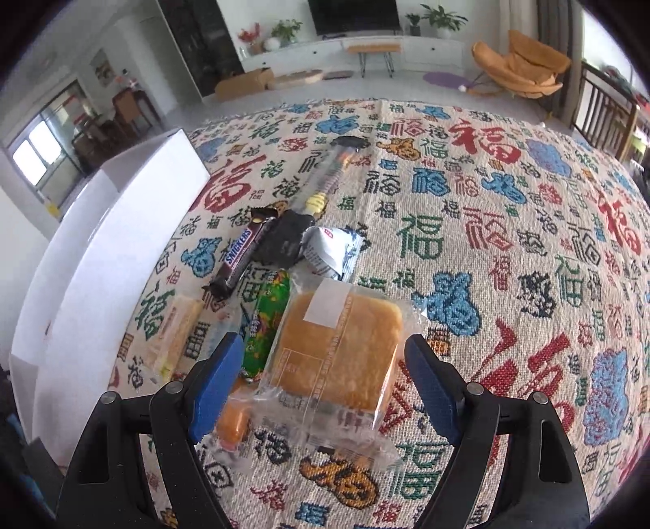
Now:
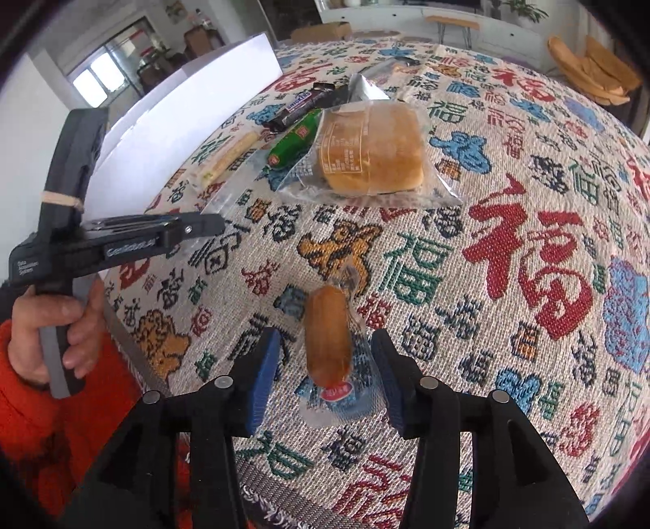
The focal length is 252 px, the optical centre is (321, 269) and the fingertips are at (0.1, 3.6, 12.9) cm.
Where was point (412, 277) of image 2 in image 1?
[415, 479]
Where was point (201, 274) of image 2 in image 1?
[209, 485]
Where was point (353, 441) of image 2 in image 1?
out of view
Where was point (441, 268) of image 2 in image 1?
[439, 463]
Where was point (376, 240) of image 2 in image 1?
[377, 456]
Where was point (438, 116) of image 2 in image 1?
[414, 250]
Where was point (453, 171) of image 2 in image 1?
[442, 344]
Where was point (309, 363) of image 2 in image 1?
out of view
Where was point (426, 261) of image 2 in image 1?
[425, 462]
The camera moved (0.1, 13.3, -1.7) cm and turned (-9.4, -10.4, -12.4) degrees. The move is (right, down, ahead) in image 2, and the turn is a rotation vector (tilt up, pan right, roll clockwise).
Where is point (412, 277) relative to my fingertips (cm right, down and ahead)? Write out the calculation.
Same point in image 1: (415, 479)
Lens distortion: too large to triangulate
Depth by eye ≈ 14.9 cm
Right of the camera ≈ 5.6 cm
Down from the camera ≈ 0.5 cm
Offset = (right, down, depth) - fingertips = (5.6, 0.5, 14.9) - (0.1, 3.6, 12.9) = (5.5, -3.1, 2.0) cm
Would the fingertips close on that exact spot? no
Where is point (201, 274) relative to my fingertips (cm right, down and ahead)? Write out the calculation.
Same point in image 1: (209, 485)
Lens distortion: too large to triangulate
Depth by eye ≈ 19.9 cm
Right of the camera ≈ -10.4 cm
Down from the camera ≈ 0.4 cm
Offset = (right, down, depth) - fingertips = (-10.4, 0.4, 19.9) - (0.1, 3.6, 12.9) = (-10.5, -3.2, 7.0) cm
Would the fingertips close on that exact spot? no
